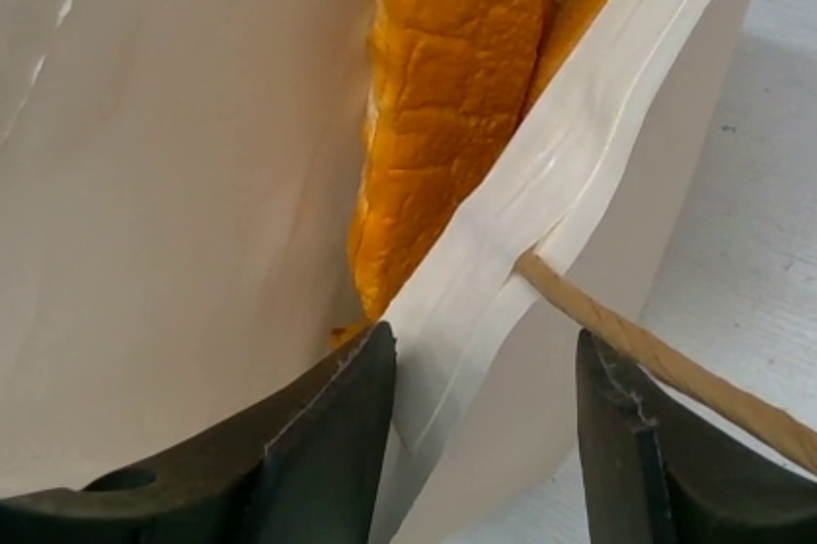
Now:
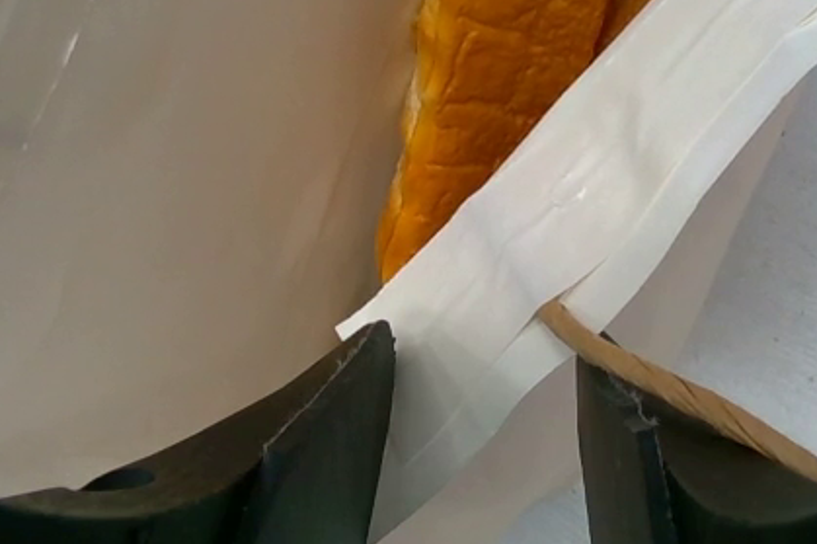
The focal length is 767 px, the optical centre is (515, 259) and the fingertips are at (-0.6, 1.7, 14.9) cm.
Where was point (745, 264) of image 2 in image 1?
[703, 255]
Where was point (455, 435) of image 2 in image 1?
[440, 424]
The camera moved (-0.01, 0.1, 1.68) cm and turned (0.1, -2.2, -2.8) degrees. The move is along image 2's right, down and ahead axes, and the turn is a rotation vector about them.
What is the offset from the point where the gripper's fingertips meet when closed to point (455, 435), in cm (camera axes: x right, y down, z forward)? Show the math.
Match in image 1: (440, 424)
Lens distortion: small, but the shift is too small to rely on once the turn is undone
Estimated depth ≈ 14.0 cm
Right of the camera = (x − centre x) × depth ÷ focal length = (455 − 515) × 14.0 ÷ 767 = -1.1 cm
Down from the camera = (y − centre y) × depth ÷ focal length = (435 − 259) × 14.0 ÷ 767 = 3.2 cm
Offset = (right, down, depth) − fingertips = (-1.1, 3.2, 14.0) − (-0.6, 1.7, 14.9) = (-0.5, 1.5, -0.9) cm
Between the fingers? yes
